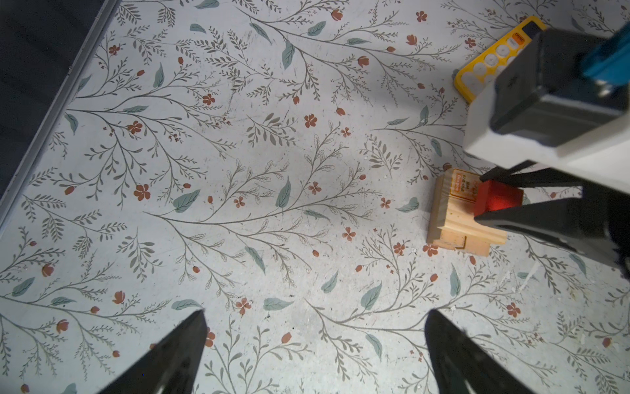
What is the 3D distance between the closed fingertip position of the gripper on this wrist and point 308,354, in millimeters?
166

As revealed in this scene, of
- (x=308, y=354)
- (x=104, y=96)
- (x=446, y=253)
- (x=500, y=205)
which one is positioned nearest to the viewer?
(x=500, y=205)

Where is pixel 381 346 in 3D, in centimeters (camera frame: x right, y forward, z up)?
(6.9, 23.0, -14.5)

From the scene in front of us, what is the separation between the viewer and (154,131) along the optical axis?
0.870ft

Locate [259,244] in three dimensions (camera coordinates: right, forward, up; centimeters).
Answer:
(-6.2, 24.5, -4.9)

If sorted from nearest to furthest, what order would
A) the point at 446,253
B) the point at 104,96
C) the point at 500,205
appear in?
the point at 500,205, the point at 446,253, the point at 104,96

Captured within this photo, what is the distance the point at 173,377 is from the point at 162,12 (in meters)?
0.393

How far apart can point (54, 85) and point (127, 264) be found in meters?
0.234

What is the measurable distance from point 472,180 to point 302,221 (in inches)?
7.04

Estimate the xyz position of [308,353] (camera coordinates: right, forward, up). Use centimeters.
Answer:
(-0.6, 22.7, -15.0)

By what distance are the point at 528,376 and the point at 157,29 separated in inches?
22.68

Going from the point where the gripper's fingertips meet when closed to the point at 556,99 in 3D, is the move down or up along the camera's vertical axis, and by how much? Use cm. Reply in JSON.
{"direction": "up", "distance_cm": 8.7}

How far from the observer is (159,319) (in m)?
0.229

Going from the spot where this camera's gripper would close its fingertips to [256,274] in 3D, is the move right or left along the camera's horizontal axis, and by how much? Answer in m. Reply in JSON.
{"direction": "left", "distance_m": 0.062}

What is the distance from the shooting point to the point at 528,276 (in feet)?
0.813

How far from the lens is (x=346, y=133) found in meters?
0.272

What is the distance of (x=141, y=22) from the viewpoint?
291mm

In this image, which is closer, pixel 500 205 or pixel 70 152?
pixel 500 205

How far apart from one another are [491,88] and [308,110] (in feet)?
0.663

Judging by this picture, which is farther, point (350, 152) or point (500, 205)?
point (350, 152)

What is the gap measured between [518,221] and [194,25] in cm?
40.4

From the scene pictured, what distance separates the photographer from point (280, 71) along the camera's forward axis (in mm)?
284

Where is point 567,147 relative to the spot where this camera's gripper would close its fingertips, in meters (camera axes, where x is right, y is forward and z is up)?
(0.107, -0.001, 0.071)

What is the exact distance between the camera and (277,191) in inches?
10.10

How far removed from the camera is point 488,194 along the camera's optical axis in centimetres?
19.1

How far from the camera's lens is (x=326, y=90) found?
0.281m

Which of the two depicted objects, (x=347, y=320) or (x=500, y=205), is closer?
(x=500, y=205)
